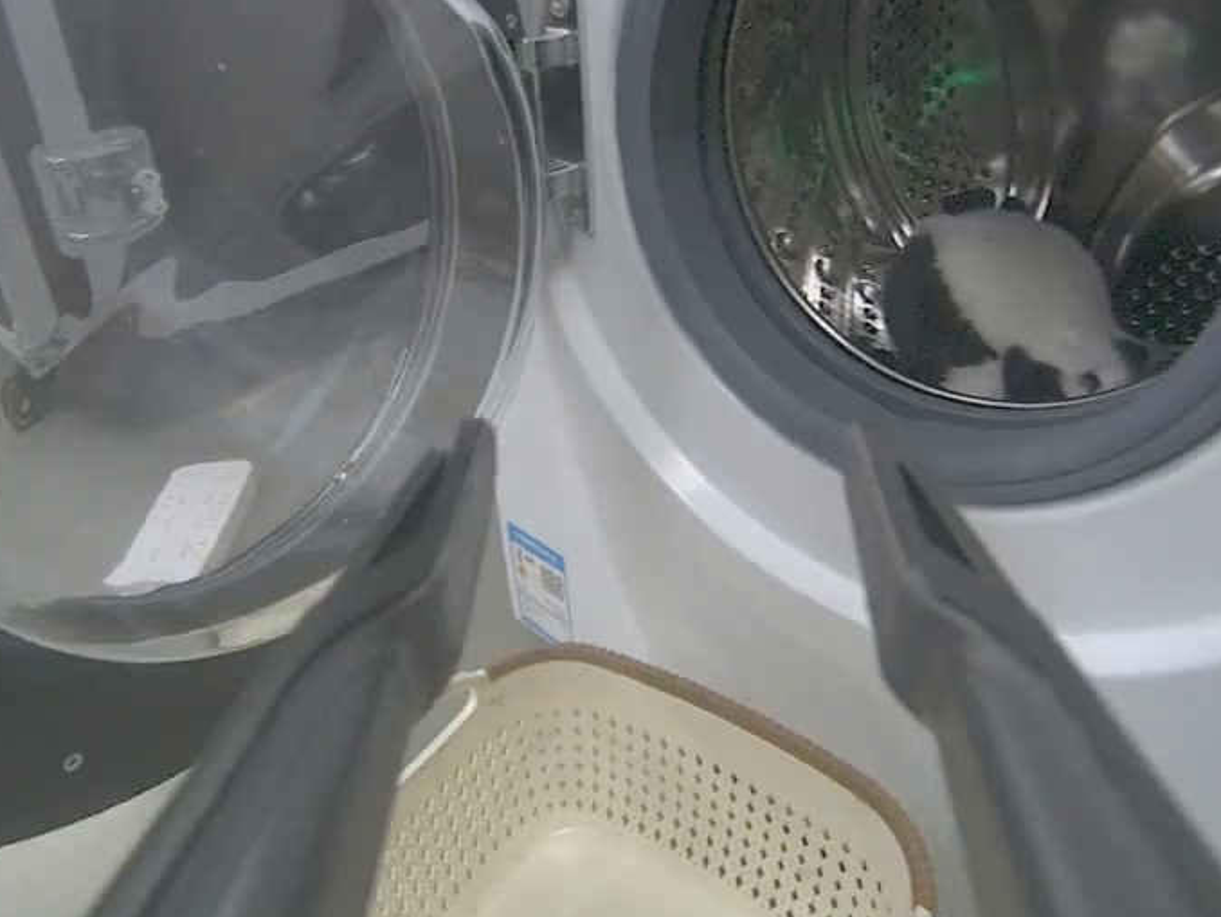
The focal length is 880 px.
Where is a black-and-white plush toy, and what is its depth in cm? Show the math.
Position in the image: (998, 310)
Opposite edges: (885, 306), (1110, 306)
Size in pixels = 1110 - 885 = 225 px
Real size: about 14.8 cm
Distance = focal length * real size / size in pixels = 880 * 14.8 / 225 = 57.9 cm
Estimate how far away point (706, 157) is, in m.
0.52
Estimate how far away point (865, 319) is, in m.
0.66
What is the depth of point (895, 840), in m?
0.46
